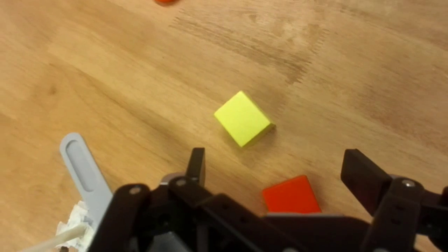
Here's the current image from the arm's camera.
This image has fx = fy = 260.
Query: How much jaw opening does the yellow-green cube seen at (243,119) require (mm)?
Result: 29
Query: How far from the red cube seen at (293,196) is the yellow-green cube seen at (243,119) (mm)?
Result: 63
